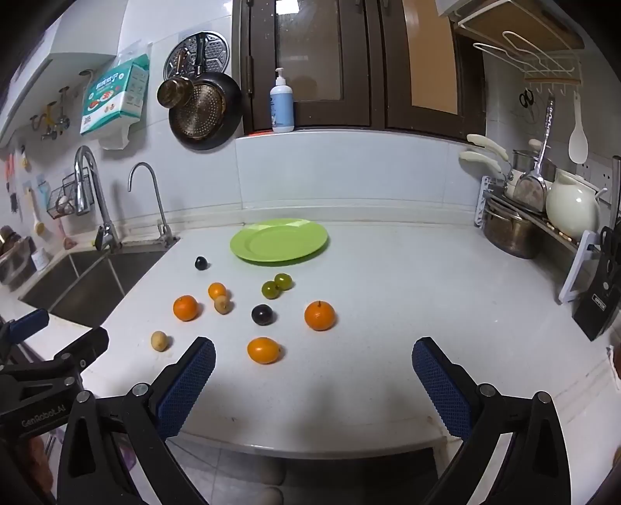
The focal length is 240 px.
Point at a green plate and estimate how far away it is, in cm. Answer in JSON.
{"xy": [272, 241], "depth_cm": 54.7}
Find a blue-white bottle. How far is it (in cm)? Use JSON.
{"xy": [281, 95], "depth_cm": 49.1}
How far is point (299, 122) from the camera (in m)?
0.583
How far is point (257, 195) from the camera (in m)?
0.634
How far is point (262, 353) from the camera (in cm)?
25.6
